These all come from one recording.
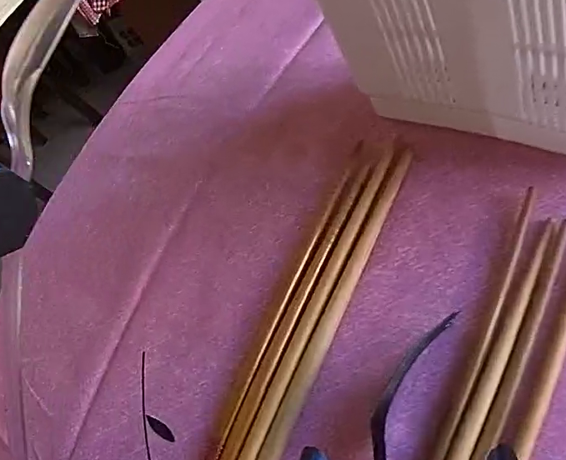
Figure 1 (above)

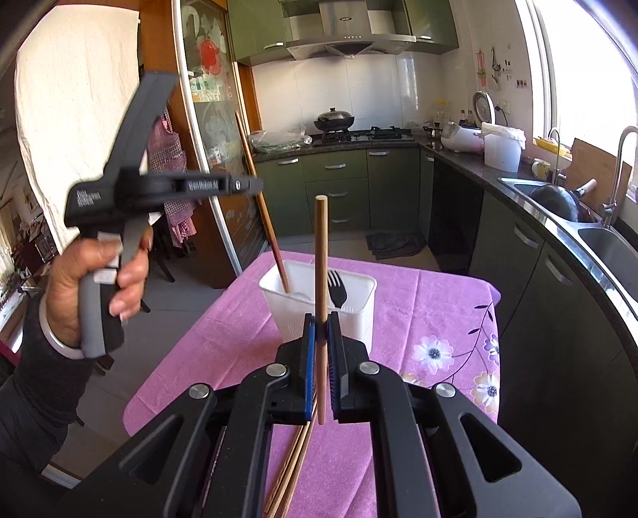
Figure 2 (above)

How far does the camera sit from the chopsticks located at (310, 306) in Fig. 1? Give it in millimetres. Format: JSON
{"value_mm": 202}

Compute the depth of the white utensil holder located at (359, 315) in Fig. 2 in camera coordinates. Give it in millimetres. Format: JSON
{"value_mm": 257}

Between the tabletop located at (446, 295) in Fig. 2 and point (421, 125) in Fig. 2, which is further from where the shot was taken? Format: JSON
{"value": "point (421, 125) in Fig. 2"}

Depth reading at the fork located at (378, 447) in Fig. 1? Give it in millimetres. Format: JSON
{"value_mm": 163}

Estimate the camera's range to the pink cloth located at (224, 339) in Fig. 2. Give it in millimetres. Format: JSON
{"value_mm": 446}

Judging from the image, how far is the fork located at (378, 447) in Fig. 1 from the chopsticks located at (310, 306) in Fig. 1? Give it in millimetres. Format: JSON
{"value_mm": 63}

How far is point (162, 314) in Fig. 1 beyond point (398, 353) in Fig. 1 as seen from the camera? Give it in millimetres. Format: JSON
{"value_mm": 65}

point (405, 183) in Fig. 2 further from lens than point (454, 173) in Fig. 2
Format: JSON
{"value": true}

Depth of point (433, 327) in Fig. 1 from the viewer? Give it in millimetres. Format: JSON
{"value_mm": 178}

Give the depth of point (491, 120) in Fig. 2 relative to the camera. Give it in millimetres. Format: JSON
{"value_mm": 992}

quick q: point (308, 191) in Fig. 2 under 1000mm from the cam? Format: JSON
{"value": false}

